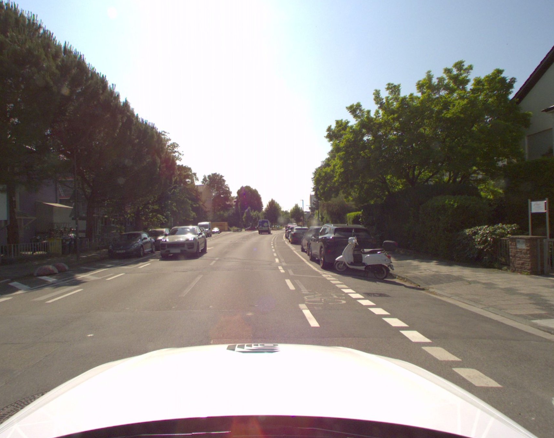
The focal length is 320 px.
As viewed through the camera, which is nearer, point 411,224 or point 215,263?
point 215,263

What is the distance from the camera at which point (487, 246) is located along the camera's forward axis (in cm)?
1055

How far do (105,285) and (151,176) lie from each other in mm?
14103

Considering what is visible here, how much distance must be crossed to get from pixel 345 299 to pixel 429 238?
9.16m

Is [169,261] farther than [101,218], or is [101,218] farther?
[101,218]

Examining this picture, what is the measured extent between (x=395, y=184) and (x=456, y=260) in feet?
28.0

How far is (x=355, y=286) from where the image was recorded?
8.01 metres

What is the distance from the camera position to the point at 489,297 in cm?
705

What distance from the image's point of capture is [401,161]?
16681 millimetres

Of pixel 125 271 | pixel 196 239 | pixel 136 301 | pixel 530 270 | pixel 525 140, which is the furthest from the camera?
pixel 525 140

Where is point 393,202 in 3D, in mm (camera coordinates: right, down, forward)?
(6110, -857, 17642)

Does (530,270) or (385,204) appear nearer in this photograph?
(530,270)

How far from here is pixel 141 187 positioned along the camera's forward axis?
21418mm

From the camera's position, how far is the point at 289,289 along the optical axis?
7.54m

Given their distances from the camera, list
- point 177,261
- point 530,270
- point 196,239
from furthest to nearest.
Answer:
point 196,239
point 177,261
point 530,270

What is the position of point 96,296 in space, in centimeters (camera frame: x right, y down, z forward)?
(-423, 178, 690)

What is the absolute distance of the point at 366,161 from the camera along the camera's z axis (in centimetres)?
1746

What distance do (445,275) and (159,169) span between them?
18583 millimetres

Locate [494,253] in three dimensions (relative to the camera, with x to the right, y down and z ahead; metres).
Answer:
(6.63, 1.06, 10.44)

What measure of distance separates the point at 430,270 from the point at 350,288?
4149 mm

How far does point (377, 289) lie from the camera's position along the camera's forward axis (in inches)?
301

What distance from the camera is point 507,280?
8463 mm

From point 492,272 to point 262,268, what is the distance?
6.84m
